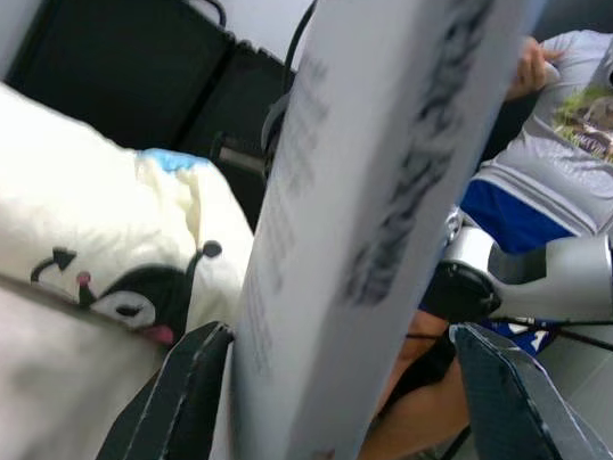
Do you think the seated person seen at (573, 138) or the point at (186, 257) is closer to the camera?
point at (186, 257)
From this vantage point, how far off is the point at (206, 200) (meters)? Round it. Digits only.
0.50
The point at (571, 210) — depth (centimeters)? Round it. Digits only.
95
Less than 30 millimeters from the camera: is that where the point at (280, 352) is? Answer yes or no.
No.
